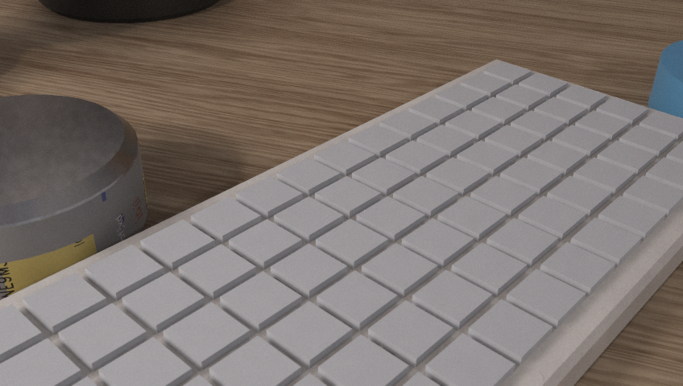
which one is more distant pixel (377, 199) or pixel (382, 281)
Answer:
pixel (377, 199)
If I'm looking through this camera, how far away is pixel (627, 230) in inches? Just the number.
Answer:
9.3
From the camera's point of view, which is nearer: pixel (141, 209) or pixel (355, 289)?
Answer:
pixel (355, 289)
Depth reading at pixel (435, 114) in inches? Just the number.
Answer:
11.9
